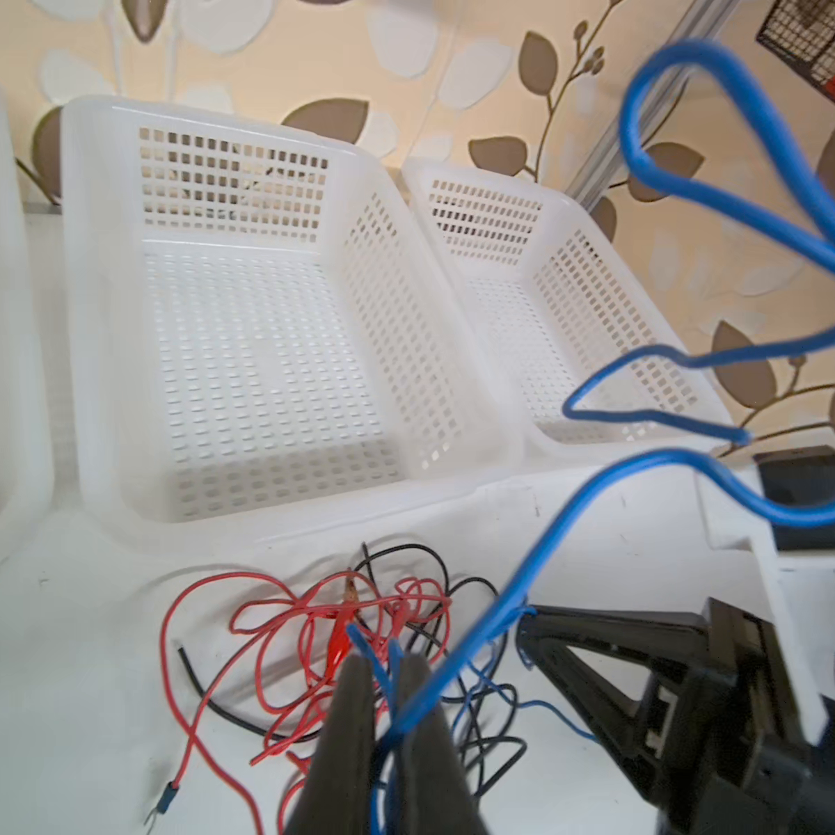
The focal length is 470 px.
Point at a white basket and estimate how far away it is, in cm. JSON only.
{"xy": [283, 387], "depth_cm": 39.5}
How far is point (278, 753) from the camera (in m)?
0.261
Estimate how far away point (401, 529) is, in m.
0.372
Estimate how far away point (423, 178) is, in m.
0.498
